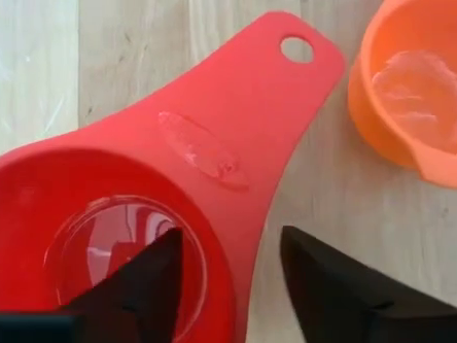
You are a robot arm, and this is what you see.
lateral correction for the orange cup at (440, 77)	right
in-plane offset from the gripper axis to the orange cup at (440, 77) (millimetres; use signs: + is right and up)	(78, 52)
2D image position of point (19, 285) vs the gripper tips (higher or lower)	lower
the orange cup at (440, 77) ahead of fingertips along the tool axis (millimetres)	34
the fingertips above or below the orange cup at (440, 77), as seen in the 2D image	below
